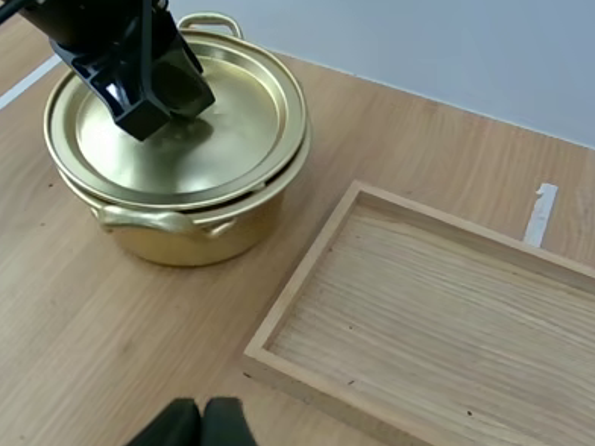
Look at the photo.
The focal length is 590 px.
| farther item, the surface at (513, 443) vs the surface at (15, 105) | surface at (15, 105) |
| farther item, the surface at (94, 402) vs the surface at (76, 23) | surface at (94, 402) |
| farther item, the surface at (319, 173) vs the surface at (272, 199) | surface at (319, 173) |
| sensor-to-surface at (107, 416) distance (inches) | 12.8 |
